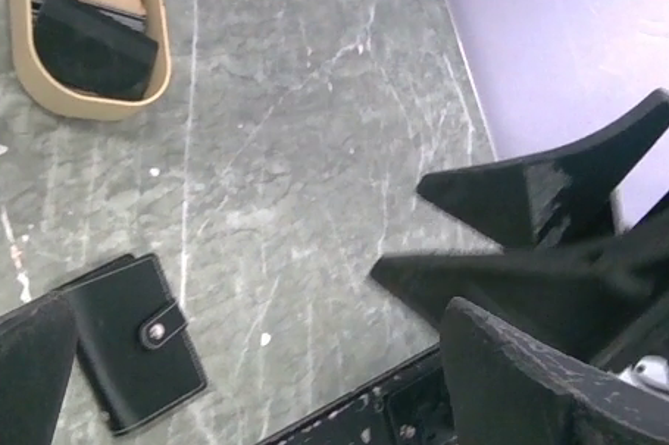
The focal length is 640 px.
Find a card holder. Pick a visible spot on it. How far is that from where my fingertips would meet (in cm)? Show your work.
Where the fingertips would meet: pixel (255, 303), depth: about 14.9 cm
Card holder: pixel (138, 360), depth: about 42.7 cm
Forward = object depth - fingertip depth = 42.7 - 14.9 = 27.8 cm
Right of the fingertips: about -9.0 cm
Down from the fingertips: about 7.1 cm
Straight-line distance = sqrt(forward^2 + right^2 + down^2) = sqrt(27.8^2 + (-9.0)^2 + 7.1^2) = 30.1 cm
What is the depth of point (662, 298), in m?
0.196
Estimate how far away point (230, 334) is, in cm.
49.8
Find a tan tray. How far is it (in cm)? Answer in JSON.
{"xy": [61, 99], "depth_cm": 42.0}
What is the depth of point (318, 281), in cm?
56.8
